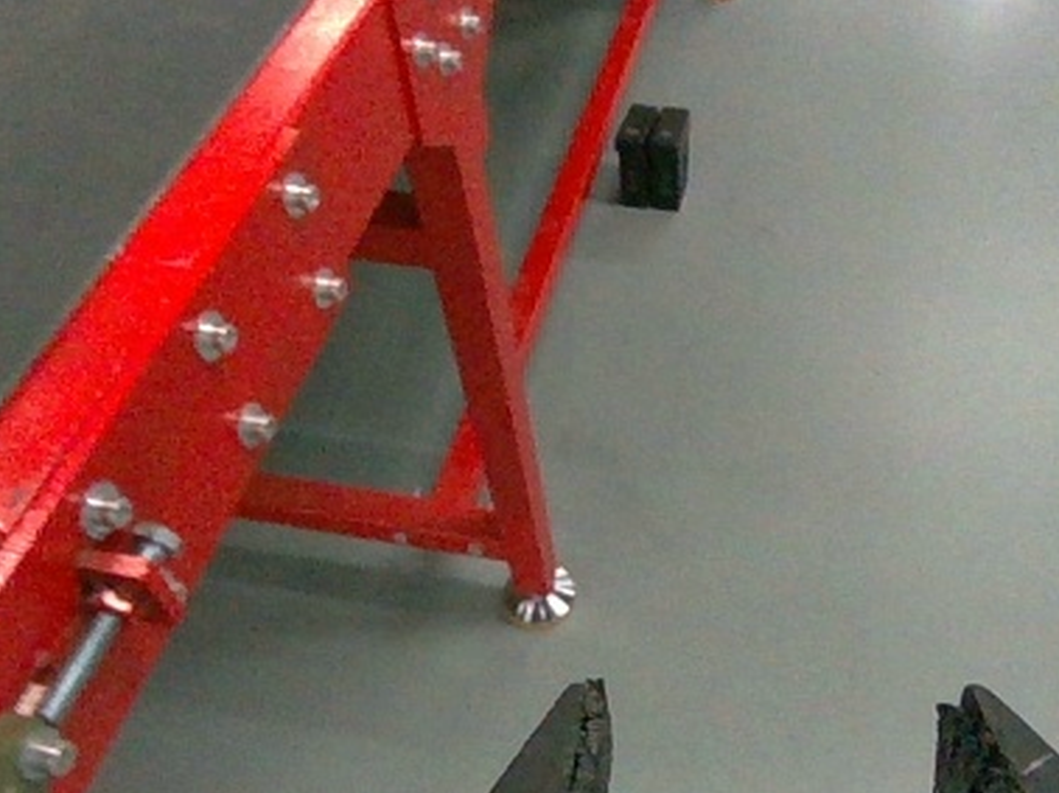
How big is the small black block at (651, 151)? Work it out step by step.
True size ~ 14.9 cm
Edge pixels: (649, 208), (653, 107)
Size in the image = sqrt((653 - 649)**2 + (208 - 107)**2) = 101 px
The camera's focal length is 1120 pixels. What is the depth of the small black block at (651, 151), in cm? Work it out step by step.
Distance = focal length * true size / size in the image = 1120 * 14.9 / 101 = 165.2 cm
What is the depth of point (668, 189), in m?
1.683
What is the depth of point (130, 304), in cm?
41.4
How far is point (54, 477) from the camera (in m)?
0.360
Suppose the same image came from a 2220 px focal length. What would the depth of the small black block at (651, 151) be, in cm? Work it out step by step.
Distance = focal length * true size / size in the image = 2220 * 14.9 / 101 = 327.5 cm
